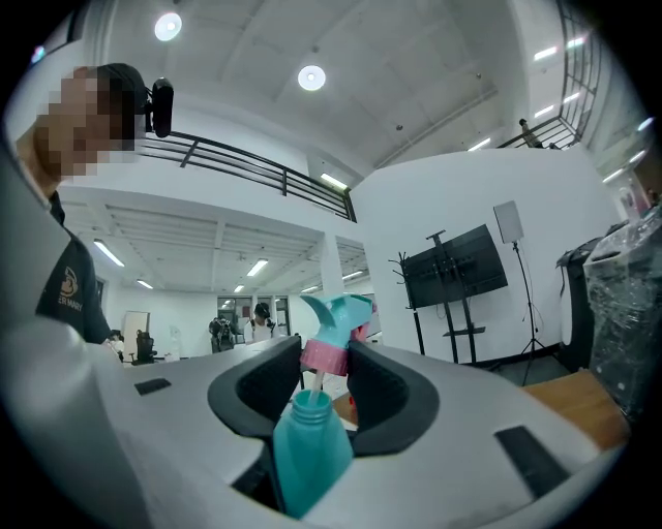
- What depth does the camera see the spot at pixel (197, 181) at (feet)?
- 4.6 feet
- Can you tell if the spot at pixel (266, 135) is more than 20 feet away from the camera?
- no
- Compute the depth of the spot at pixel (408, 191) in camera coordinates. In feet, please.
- 7.1 feet
